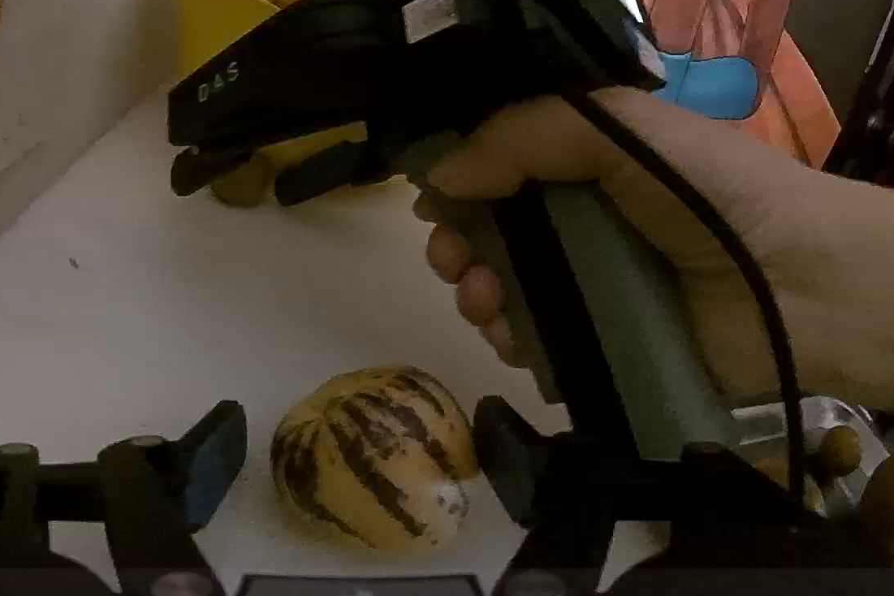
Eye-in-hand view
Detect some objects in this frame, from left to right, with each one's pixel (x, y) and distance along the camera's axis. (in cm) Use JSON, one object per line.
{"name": "small brown fruit", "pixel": [248, 186], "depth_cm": 28.2}
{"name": "striped yellow melon", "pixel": [377, 459], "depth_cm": 12.5}
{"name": "small brown fruit", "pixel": [840, 452], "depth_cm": 21.6}

